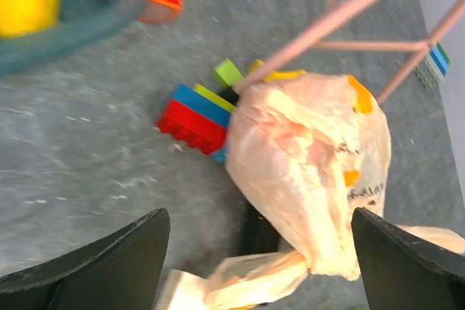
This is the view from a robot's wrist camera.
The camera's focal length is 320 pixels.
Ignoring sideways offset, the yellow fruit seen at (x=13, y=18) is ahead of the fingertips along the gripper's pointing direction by 14.4cm.
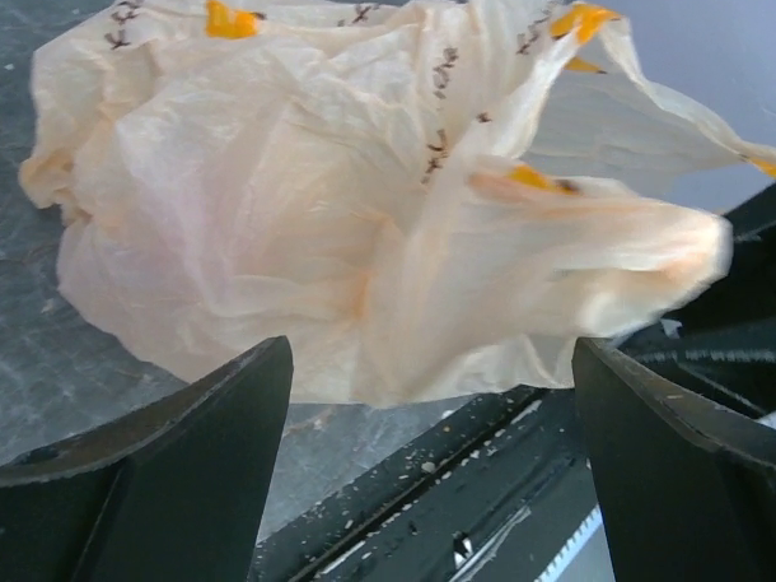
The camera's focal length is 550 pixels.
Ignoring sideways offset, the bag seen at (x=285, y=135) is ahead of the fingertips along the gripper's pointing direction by 8.8cm.
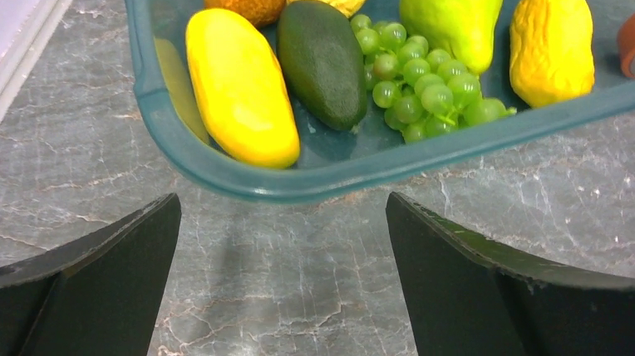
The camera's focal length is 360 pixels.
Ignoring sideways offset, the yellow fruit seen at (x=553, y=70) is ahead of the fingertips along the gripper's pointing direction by 11.2cm.
